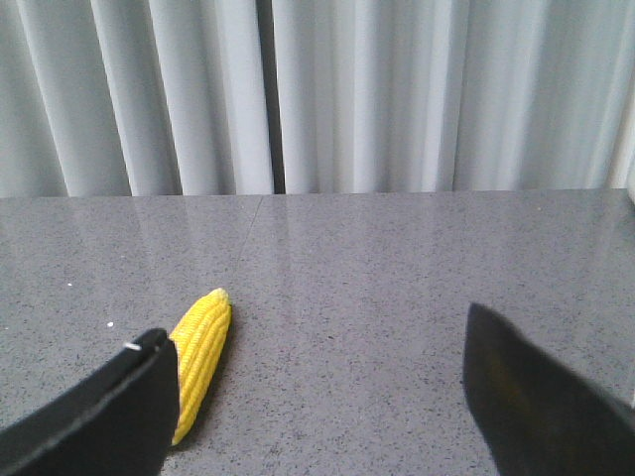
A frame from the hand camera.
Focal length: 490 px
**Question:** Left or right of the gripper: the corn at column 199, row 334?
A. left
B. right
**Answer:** A. left

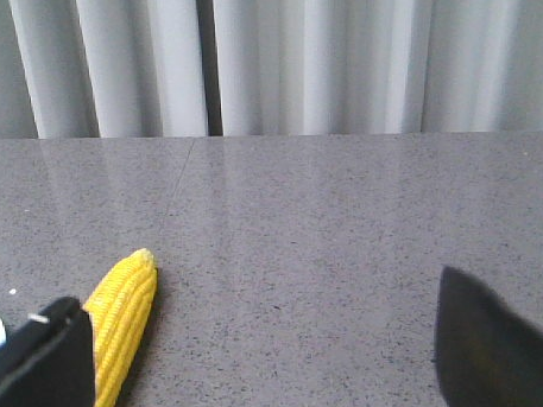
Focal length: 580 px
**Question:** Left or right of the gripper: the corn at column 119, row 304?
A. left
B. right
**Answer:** A. left

